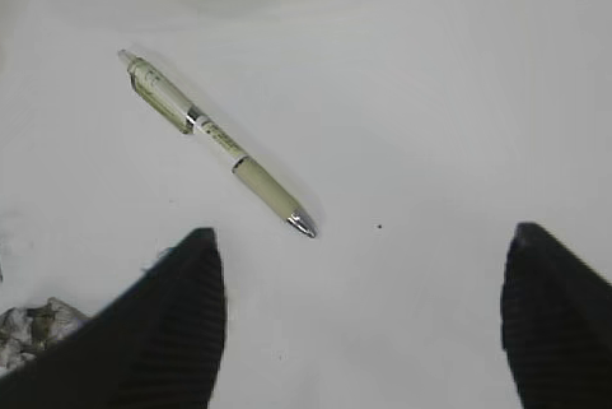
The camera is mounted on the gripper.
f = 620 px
**Question:** Is the arm lined up on the beige grip at (248, 168), give or take 50 millimeters? True or false?
**Answer:** false

**Question:** On which side, left or right, of the fingers is the pen at (149, 82)?
**Answer:** left

**Question:** Suppose you drive the end effector forward by 300 millimeters. Would you still come up short of the beige grip at (248, 168)? True or false?
**Answer:** false

**Question:** Along the approach vector, what's the offset from the TCP to the pen at (149, 82)? Answer in millimeters.
**Answer:** 216 millimeters

